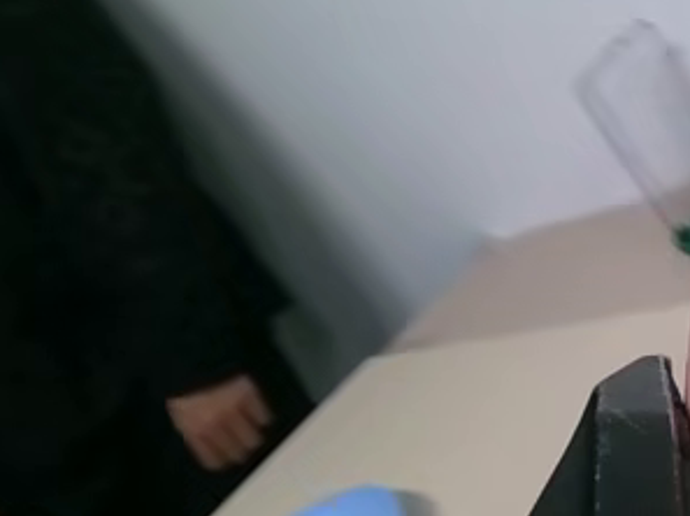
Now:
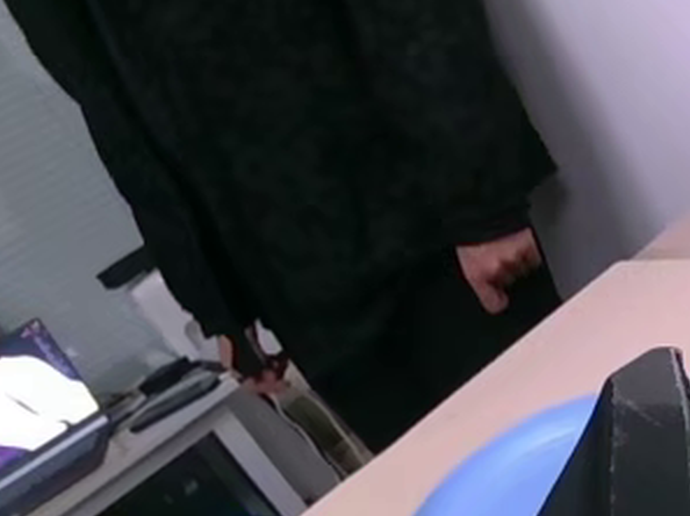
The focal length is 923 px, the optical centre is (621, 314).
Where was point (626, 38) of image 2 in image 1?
[356, 150]
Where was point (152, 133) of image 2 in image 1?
out of view
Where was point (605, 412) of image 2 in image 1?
on the gripper
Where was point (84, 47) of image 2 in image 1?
out of view
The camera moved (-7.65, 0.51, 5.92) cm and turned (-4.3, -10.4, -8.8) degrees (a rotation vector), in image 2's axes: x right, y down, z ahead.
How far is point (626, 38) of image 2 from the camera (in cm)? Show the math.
In image 1: (356, 150)
Lens distortion: small
Without the rotation = (356, 150) rotated by (4.3, 10.4, 8.8) degrees = (559, 58)
Shift in x = 559 - 626 = -67 px
Pixels from centre = 559 - 621 = -62 px
Depth = (focal length · move right - pixels from centre · move ahead) / shift = (923 · (-7.65) - (-62) · 5.92) / (-67) = (-7060.95 - (-367.04)) / (-67) = -6693.91 / (-67) = 99.9 cm
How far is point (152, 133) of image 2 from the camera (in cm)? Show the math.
In image 1: out of view, so can't triangulate
Estimated depth ≈ 92.0 cm
